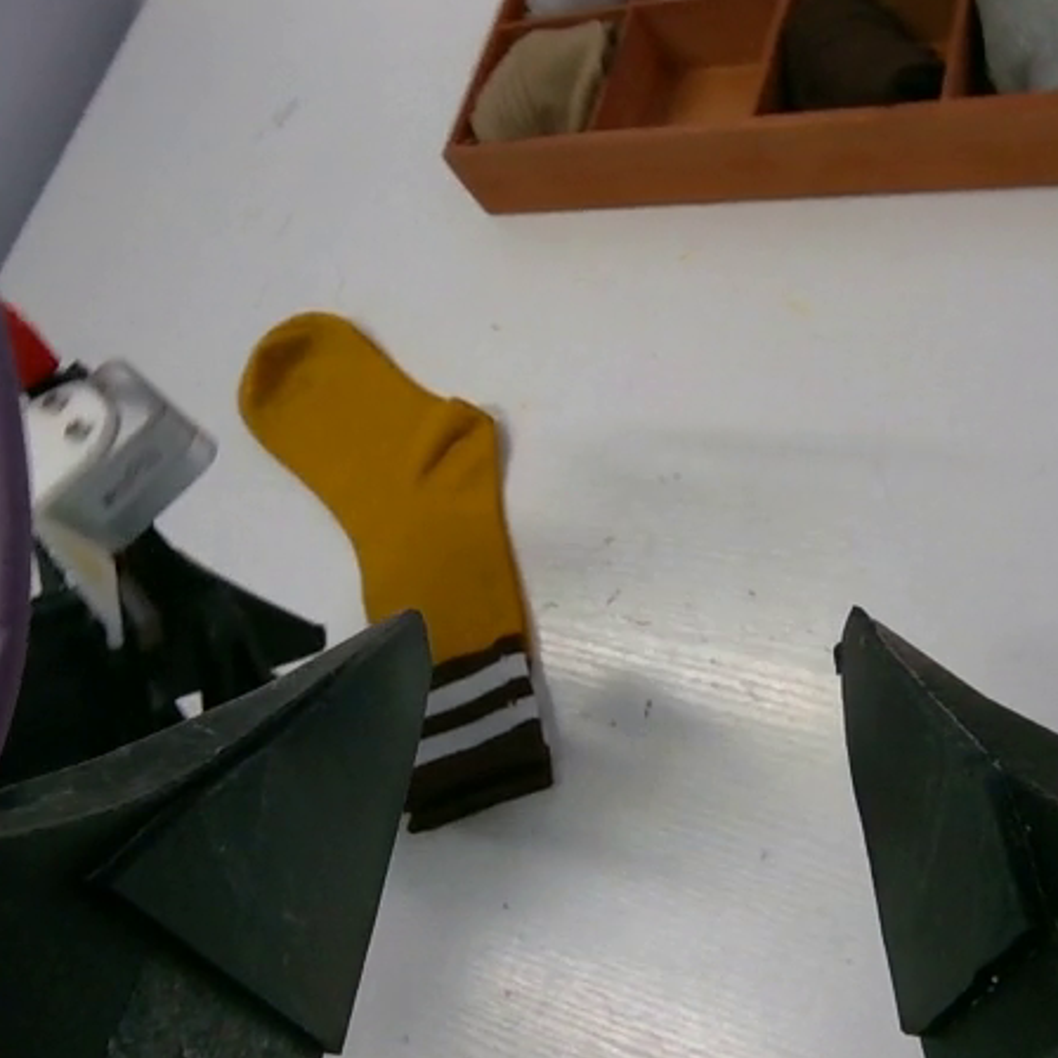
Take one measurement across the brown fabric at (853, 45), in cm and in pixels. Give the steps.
Real size: about 6.0 cm
Edges: (785, 51), (917, 40)
Size in pixels = sqrt((917 - 785)^2 + (51 - 40)^2) = 132 px
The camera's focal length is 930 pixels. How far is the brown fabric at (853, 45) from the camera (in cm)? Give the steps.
Distance from the camera = focal length * real size / size in pixels = 930 * 6.0 / 132 = 42.3 cm
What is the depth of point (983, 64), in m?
0.40
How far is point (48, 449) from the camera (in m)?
0.24
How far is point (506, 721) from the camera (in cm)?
40.1
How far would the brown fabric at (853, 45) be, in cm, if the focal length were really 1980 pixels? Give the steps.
Distance from the camera = focal length * real size / size in pixels = 1980 * 6.0 / 132 = 90.0 cm
